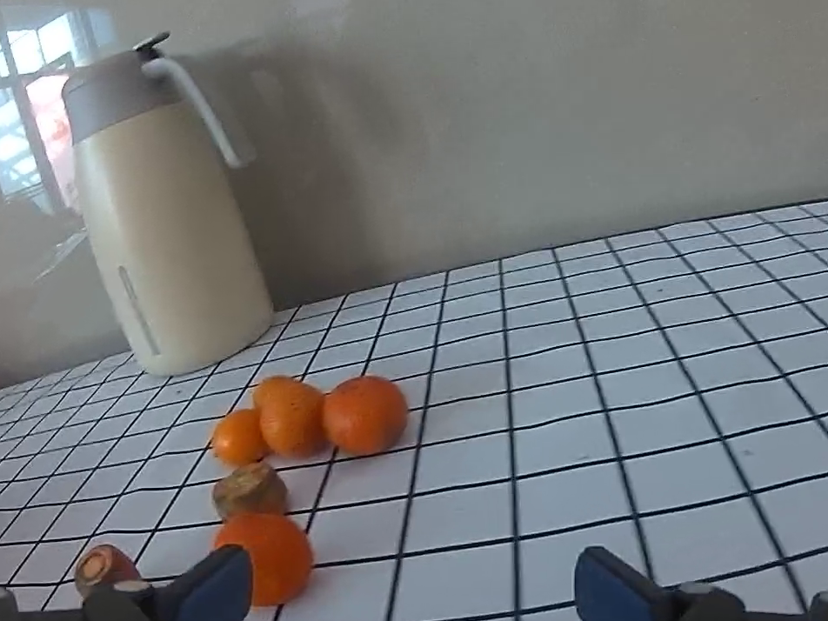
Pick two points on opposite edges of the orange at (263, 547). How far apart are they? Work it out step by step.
True size ~ 3.8 cm
Edges: (241, 513), (296, 595)
Apparent size = sqrt((296 - 241)**2 + (595 - 513)**2) = 99 px
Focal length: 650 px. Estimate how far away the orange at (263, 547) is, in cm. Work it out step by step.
Depth = focal length * true size / apparent size = 650 * 3.8 / 99 = 24.9 cm
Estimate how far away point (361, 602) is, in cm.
23.7
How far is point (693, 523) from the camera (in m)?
0.22
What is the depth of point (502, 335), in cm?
41.4
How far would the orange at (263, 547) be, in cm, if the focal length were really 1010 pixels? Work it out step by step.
Depth = focal length * true size / apparent size = 1010 * 3.8 / 99 = 38.8 cm
